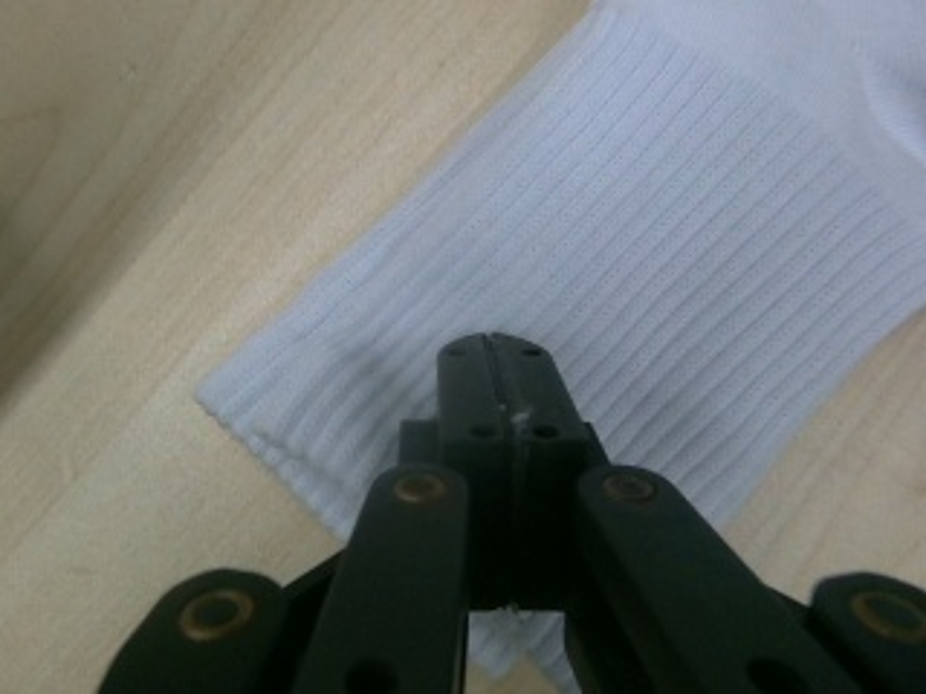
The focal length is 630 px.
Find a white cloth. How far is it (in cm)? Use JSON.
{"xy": [750, 172], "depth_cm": 11.0}
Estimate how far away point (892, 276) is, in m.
0.12
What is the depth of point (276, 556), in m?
0.12
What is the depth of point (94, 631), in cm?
11.4
